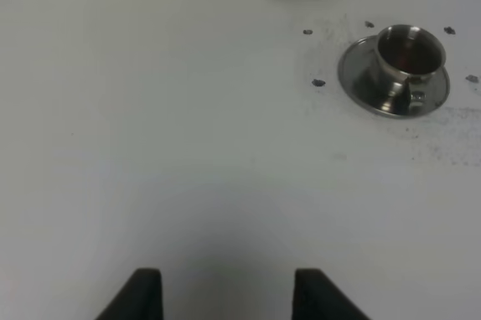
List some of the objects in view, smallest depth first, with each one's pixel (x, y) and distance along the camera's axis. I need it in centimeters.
1. metal cup: [406, 57], 43.9 cm
2. metal saucer: [355, 64], 45.1 cm

